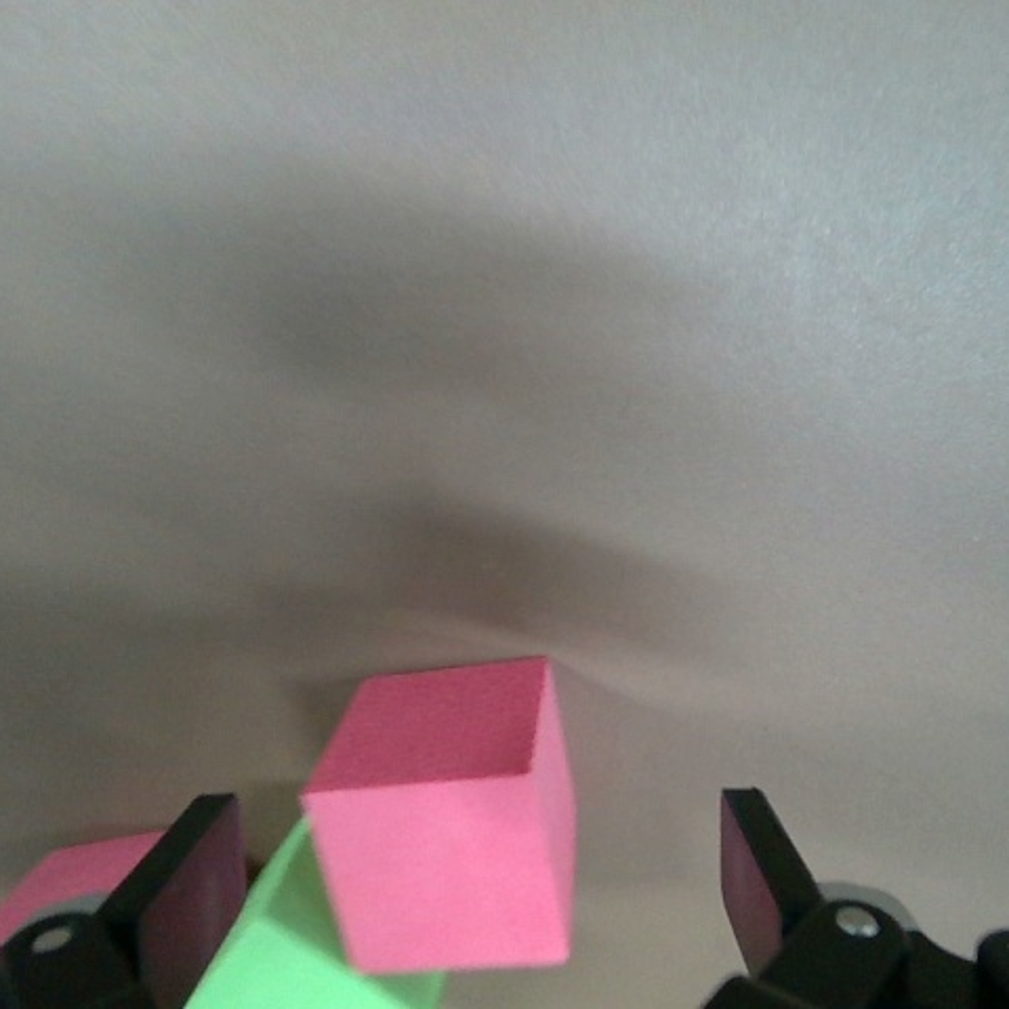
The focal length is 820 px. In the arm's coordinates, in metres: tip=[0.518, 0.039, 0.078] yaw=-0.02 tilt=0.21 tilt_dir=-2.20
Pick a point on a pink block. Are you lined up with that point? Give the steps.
Pink block: pixel (440, 789)
Spot straight below the gripper: (532, 627)
Error right in the image ≈ -0.016 m
Error up in the image ≈ -0.016 m
Image right, in the arm's axes = (cos(yaw), sin(yaw)) = (cos(-0.02), sin(-0.02)) = (1.000, -0.020)
Image up, in the arm's axes = (-sin(yaw), cos(yaw)) = (0.020, 1.000)
Move = error right × image right + error up × image up = -0.016 × (1.000, -0.020) + (-0.016) × (0.020, 1.000) = (-0.016, -0.016) m
New position = tip + move = (0.518, 0.039) + (-0.016, -0.016) = (0.502, 0.023) m
Length of the move = √((-0.016)² + (-0.016)²) = 0.023 m
Lined up (within 0.02 m)? 0.023 ≥ 0.02, so no
